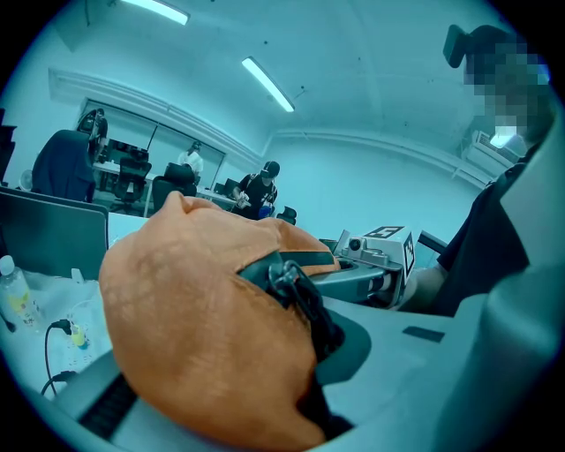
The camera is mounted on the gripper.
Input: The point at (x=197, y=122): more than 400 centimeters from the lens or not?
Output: Nope.
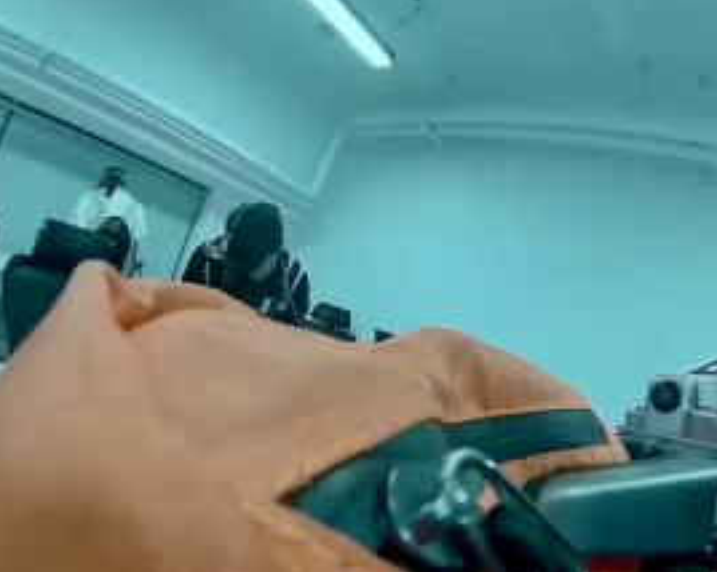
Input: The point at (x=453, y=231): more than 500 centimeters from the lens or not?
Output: Nope.
